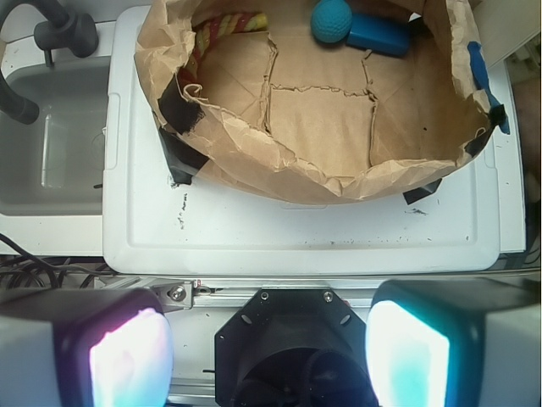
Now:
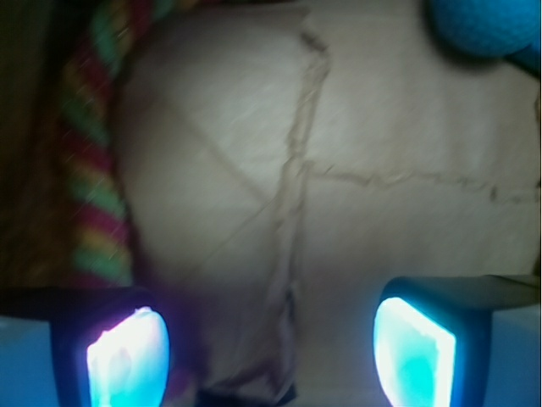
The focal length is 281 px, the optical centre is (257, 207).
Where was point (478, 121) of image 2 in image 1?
[335, 67]
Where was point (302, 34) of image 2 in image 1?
[267, 41]
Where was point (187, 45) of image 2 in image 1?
[227, 46]
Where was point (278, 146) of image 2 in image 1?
[260, 78]
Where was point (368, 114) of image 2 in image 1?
[293, 67]
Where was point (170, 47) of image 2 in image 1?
[221, 47]
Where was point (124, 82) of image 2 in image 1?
[204, 59]
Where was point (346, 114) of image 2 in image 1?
[285, 67]
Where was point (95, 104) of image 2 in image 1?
[195, 63]
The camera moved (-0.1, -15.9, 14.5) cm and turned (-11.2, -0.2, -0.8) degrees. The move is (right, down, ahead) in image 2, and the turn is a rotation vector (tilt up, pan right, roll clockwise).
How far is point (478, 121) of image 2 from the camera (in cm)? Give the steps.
Match in image 1: (335, 67)
Lens distortion: too large to triangulate
Depth ≈ 9.9 cm
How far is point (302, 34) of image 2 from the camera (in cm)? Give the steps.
Match in image 1: (267, 41)
Lens distortion: too large to triangulate
Depth ≈ 9.7 cm
